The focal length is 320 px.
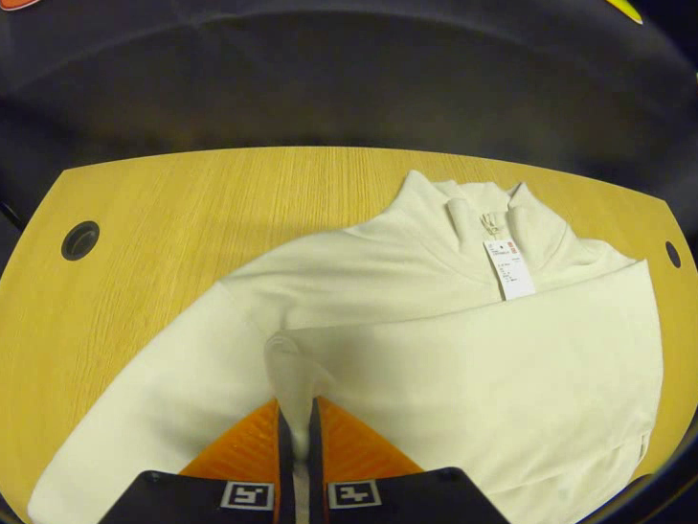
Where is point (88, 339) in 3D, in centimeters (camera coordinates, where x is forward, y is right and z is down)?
(18.3, -21.6, 7.7)

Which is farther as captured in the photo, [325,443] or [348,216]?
[348,216]

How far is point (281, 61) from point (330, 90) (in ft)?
0.201

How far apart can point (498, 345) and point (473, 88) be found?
0.935 feet

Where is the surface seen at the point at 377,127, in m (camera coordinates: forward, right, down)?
(0.319, 0.038, -0.171)

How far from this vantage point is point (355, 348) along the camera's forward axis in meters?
0.194

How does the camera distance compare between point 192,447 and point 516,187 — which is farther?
point 516,187

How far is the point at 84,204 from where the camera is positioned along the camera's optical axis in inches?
10.31

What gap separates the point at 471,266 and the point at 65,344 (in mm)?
365

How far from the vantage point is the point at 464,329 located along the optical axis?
8.30 inches

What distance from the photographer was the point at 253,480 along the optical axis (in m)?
0.070

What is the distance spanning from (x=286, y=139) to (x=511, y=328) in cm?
31.6

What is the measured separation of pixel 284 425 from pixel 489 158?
1.311 feet

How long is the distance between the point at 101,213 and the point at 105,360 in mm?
192

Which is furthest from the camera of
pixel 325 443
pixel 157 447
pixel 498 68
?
pixel 498 68

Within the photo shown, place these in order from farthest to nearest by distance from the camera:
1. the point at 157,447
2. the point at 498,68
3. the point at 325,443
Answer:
the point at 498,68
the point at 157,447
the point at 325,443

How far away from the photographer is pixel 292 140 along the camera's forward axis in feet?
1.080

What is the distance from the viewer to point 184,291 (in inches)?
8.65

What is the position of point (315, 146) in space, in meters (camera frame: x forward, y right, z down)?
(0.338, -0.036, -0.155)

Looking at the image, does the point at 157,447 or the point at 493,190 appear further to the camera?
the point at 493,190

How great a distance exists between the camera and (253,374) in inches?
7.19

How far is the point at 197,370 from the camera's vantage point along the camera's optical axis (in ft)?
0.586

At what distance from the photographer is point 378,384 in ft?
0.598
